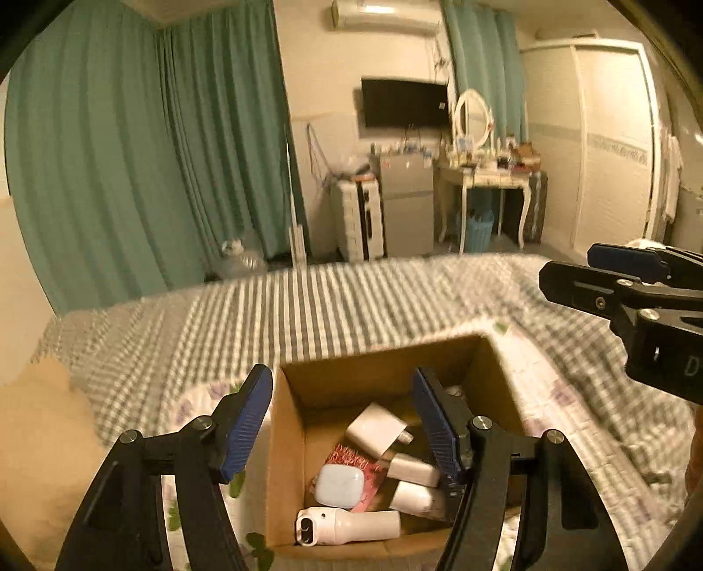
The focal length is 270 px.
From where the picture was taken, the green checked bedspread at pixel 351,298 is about 18.6 in away.
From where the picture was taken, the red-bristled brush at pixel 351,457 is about 10.6 in away.
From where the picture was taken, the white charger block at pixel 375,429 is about 10.8 in away.
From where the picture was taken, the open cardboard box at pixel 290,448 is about 9.4 in away.
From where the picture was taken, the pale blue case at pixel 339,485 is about 8.9 in away.
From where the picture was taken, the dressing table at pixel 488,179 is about 66.3 in away.
